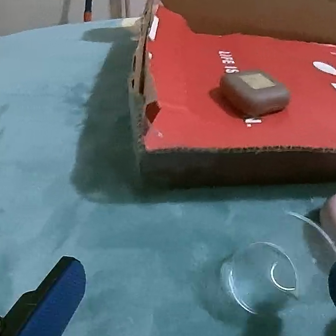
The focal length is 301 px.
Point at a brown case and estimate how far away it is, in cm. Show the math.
Pixel: (254, 92)
Edges: (220, 94), (290, 94)
Span in the image = 290 - 220 = 70 px
Actual span: about 5.6 cm
Distance = focal length * actual span / span in the image = 301 * 5.6 / 70 = 24.1 cm
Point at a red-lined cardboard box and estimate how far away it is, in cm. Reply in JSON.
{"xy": [305, 157], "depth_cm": 15.2}
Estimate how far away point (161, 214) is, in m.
0.162
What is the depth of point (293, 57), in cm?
32.5
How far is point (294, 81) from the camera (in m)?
0.278
